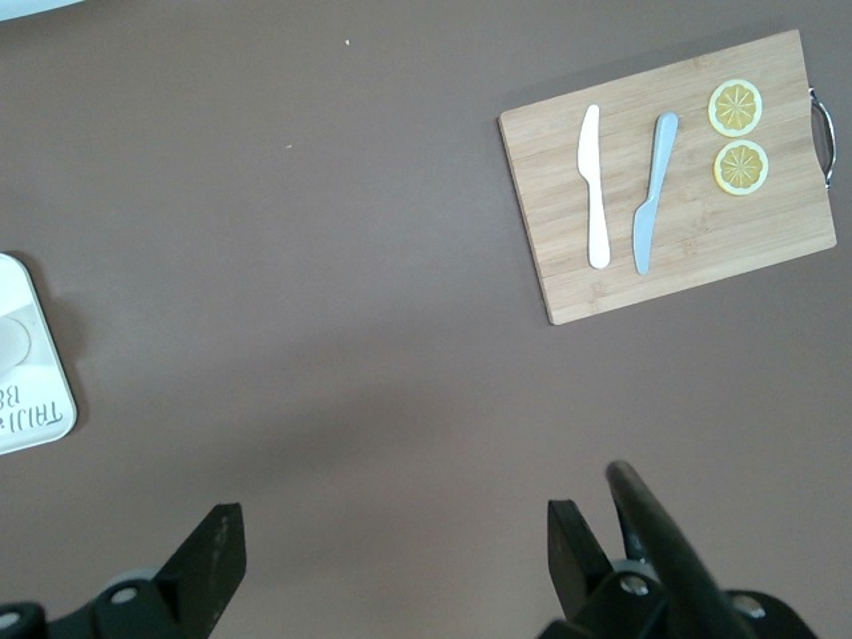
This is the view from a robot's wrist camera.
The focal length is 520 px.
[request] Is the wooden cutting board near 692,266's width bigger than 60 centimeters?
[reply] No
